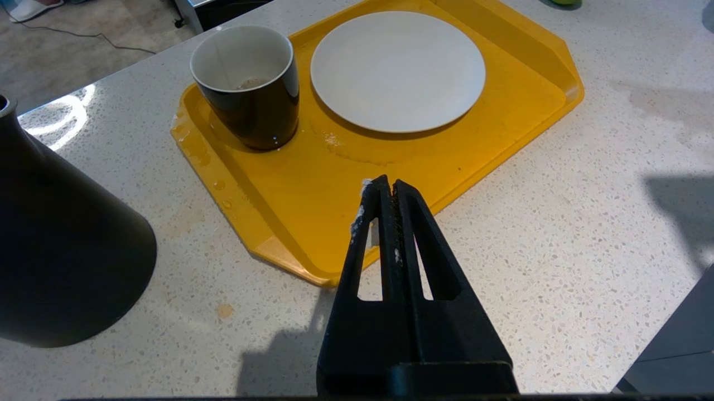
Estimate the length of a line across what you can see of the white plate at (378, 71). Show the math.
Physical size ≈ 20.2 cm
Edge pixels: (310, 71), (485, 71)
Size in pixels = 485 - 310 = 175 px
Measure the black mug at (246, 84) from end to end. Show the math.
Physical size ≈ 11.6 cm
Edge pixels: (236, 26), (258, 149)
Size in pixels = sqrt((258 - 236)^2 + (149 - 26)^2) = 125 px
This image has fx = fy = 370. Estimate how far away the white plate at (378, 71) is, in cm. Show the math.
Depth = focal length * physical size / size in pixels = 370 * 20.2 / 175 = 42.7 cm
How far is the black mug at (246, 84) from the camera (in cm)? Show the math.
Depth = focal length * physical size / size in pixels = 370 * 11.6 / 125 = 34.3 cm
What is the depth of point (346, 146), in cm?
39.1
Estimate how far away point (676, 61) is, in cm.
45.7
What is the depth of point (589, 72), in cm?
44.9
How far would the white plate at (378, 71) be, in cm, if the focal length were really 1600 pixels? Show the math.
Depth = focal length * physical size / size in pixels = 1600 * 20.2 / 175 = 184.7 cm
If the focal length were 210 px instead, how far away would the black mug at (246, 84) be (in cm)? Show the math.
Depth = focal length * physical size / size in pixels = 210 * 11.6 / 125 = 19.5 cm
